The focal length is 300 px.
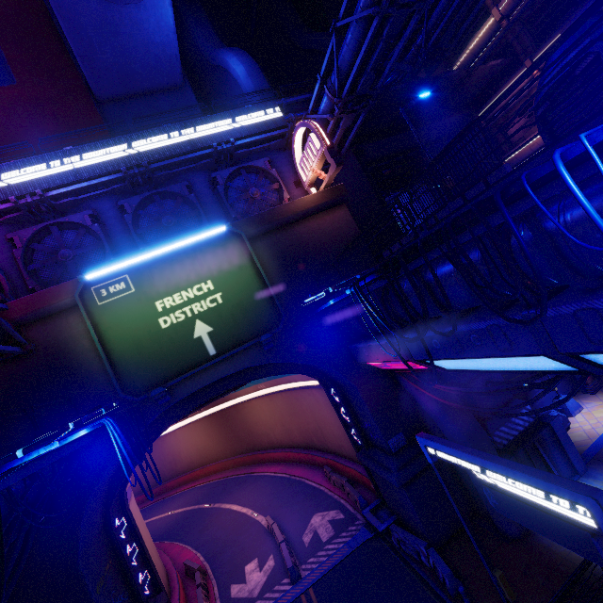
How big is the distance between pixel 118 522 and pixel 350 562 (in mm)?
12301

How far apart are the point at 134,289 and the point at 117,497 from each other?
11249mm

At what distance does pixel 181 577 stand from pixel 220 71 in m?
41.7

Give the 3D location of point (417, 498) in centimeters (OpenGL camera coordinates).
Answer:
(564, -957, -1462)

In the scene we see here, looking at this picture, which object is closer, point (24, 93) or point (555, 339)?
point (555, 339)

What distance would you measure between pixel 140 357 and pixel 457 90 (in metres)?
28.4

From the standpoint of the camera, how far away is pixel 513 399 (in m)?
15.3

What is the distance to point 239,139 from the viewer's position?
60.0 ft

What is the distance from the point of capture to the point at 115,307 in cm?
1297

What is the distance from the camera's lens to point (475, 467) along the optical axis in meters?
8.09

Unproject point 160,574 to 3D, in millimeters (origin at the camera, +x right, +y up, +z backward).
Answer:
(-8825, -17090, -18891)

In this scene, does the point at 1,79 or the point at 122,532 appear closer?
the point at 122,532

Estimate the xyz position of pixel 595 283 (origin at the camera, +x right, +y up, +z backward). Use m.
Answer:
(5.44, 0.34, -5.57)

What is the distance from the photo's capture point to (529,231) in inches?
236

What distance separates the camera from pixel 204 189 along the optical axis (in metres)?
18.9

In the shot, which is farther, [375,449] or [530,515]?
[375,449]

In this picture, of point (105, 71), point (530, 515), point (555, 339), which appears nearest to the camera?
point (555, 339)

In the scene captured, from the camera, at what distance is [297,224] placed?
16641 mm

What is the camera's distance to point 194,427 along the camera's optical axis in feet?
141

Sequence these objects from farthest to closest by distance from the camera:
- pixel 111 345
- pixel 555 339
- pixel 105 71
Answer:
1. pixel 105 71
2. pixel 111 345
3. pixel 555 339

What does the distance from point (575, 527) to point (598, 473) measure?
1221cm

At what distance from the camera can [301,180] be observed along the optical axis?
1938 centimetres

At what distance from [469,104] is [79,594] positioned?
39.2 metres
